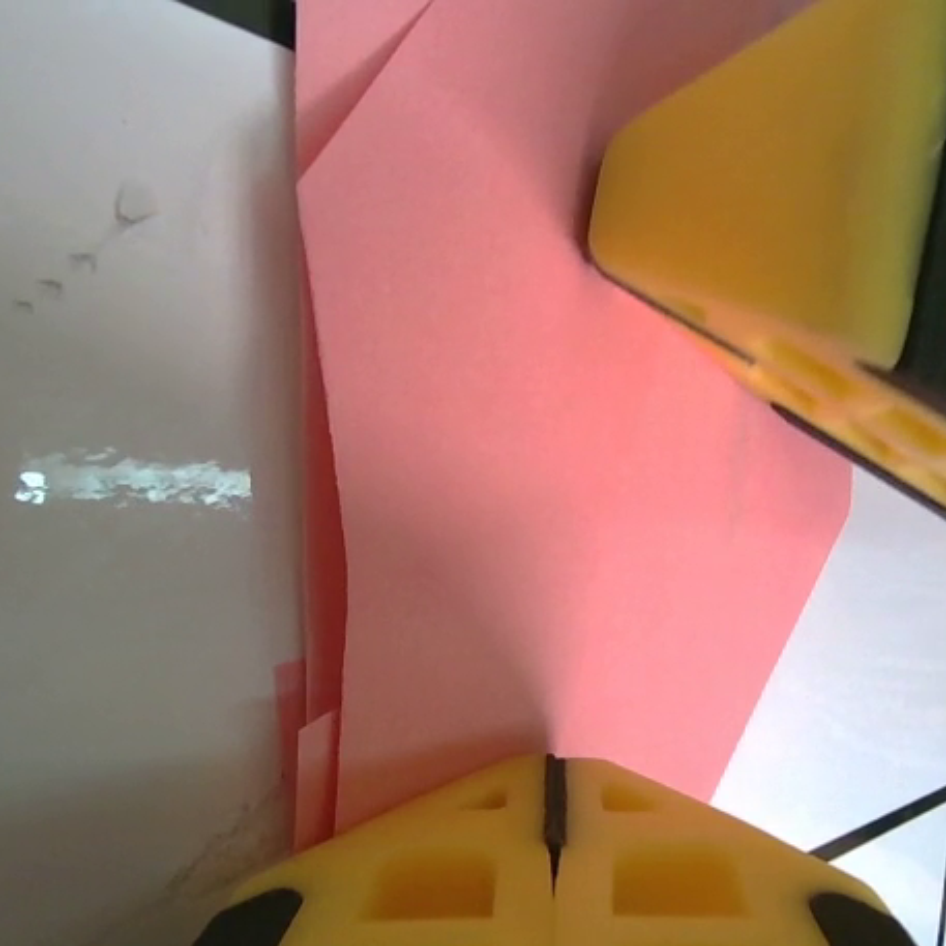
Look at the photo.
For the fingertips to be even with the paper @ (590, 533), the arm must advance 1.8 cm.
To aim directly at the paper @ (590, 533), the end effector must shift, in its own camera frame, up.
The sideways correction needed to align the end effector with the paper @ (590, 533) is 0.4 cm right.
